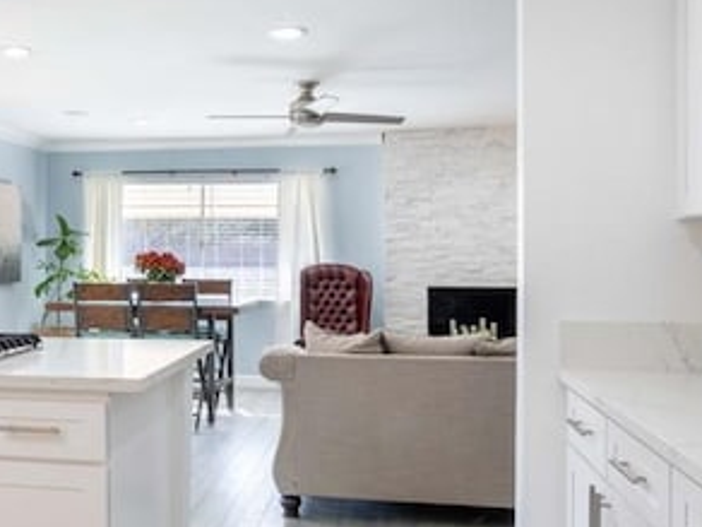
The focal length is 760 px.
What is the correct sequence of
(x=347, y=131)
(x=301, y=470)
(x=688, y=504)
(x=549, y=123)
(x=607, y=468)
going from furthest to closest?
(x=347, y=131) > (x=301, y=470) > (x=549, y=123) > (x=607, y=468) > (x=688, y=504)

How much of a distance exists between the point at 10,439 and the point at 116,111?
427 cm

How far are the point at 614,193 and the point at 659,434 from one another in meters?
1.09

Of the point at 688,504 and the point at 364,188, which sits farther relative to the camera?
the point at 364,188

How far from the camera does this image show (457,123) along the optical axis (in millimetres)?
6970

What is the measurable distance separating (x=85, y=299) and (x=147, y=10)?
2.78m

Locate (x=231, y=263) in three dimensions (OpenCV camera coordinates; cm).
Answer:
(-118, 0, 730)

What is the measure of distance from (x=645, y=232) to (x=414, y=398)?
142 centimetres

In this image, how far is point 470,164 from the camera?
7.16 metres

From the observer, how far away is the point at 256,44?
165 inches

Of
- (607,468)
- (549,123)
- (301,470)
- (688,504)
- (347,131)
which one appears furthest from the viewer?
(347,131)

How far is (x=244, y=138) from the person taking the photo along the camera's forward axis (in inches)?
284

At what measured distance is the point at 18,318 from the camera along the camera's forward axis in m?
6.80

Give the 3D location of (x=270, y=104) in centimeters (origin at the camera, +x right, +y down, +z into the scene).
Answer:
(-64, -123, 586)

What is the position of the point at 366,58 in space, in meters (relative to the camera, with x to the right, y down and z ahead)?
(0.07, -1.22, 4.61)

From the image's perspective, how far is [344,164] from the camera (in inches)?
289

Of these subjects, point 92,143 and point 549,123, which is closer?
point 549,123

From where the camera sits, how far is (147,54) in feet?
13.9

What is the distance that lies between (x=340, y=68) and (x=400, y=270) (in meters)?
2.74

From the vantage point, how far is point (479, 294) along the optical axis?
703 cm

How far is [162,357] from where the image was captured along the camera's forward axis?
8.06 feet

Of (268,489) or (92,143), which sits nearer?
(268,489)

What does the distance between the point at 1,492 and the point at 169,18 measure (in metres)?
2.45
